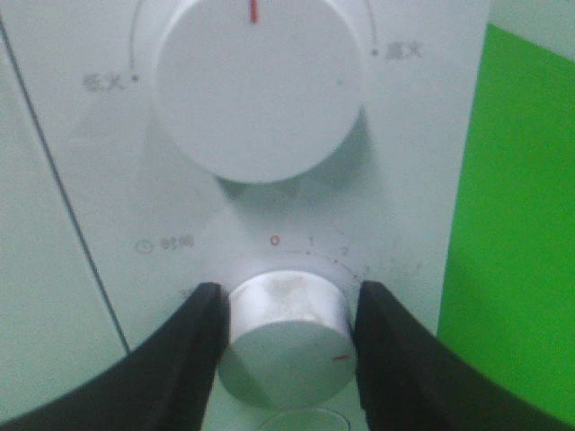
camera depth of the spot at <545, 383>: 0.22 m
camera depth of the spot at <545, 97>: 0.51 m
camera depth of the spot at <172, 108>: 0.08 m
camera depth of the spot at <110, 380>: 0.07 m
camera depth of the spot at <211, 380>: 0.11 m
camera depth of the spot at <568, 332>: 0.24 m
